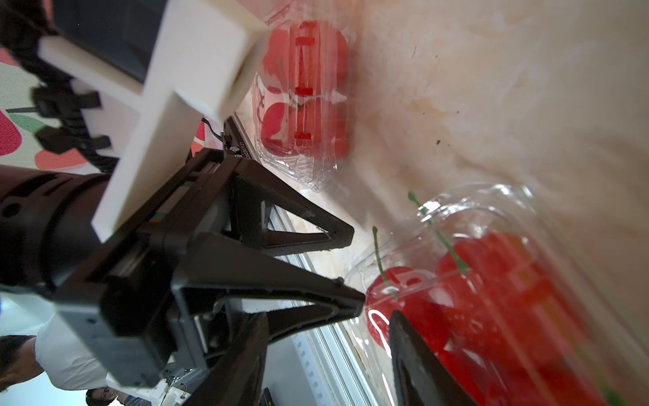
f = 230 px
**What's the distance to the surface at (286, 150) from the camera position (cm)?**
15.1

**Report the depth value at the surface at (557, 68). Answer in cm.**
7.2

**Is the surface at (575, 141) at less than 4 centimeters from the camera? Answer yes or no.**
no

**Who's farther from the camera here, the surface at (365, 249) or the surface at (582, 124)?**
surface at (365, 249)

